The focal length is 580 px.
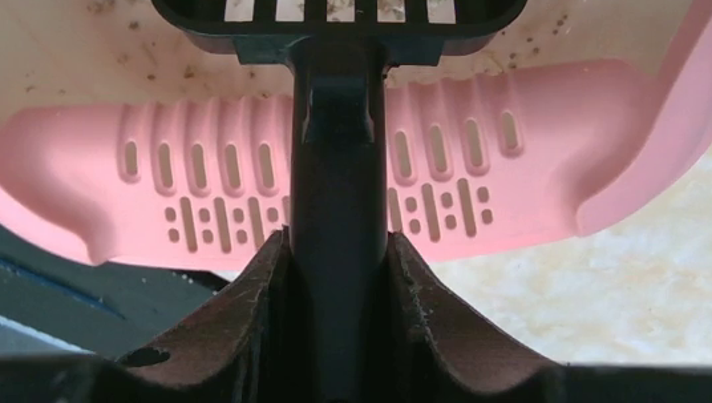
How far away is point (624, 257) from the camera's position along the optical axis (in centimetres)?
35.2

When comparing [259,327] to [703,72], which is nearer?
[259,327]

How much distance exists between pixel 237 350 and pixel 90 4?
228mm

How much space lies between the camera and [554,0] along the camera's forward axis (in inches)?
9.50

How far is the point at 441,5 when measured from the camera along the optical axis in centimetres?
14.8

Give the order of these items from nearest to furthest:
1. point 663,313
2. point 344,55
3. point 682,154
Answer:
point 344,55 → point 682,154 → point 663,313

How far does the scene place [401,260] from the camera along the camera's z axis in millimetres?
123

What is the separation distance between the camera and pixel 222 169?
20.3 centimetres

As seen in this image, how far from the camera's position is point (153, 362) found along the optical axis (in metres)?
0.071

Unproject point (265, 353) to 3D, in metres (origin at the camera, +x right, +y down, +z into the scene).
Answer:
(-0.013, 0.022, 0.085)

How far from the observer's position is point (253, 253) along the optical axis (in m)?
0.223

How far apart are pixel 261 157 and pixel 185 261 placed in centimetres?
5.8

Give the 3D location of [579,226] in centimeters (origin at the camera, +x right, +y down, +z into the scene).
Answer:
(7.7, 0.8, 19.7)

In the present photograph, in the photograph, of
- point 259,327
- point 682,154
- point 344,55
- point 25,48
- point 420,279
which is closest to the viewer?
point 259,327

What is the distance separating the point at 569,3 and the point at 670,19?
0.082 meters

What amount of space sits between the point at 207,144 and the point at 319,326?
9.9 centimetres

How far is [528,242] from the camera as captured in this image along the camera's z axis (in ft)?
0.706

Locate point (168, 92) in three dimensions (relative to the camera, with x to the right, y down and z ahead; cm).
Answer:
(-9.2, -5.3, 27.7)

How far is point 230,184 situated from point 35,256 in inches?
8.88

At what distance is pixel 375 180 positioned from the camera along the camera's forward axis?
131 mm

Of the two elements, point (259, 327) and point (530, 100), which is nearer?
point (259, 327)

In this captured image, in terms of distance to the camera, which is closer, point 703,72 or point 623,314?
point 703,72

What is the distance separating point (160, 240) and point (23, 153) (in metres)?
0.056
